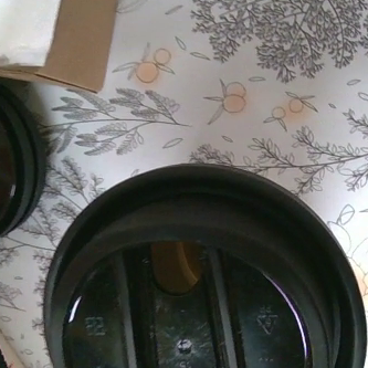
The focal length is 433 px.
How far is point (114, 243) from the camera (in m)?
0.11
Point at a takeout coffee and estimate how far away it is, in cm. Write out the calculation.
Pixel: (200, 307)
Opposite edges: (43, 310), (363, 310)
Size in pixels = 363 - 43 = 320 px
True size ≈ 8.9 cm
Depth = focal length · true size / size in pixels = 433 · 8.9 / 320 = 12.0 cm
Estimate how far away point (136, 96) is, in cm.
22.4
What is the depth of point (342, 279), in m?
0.12
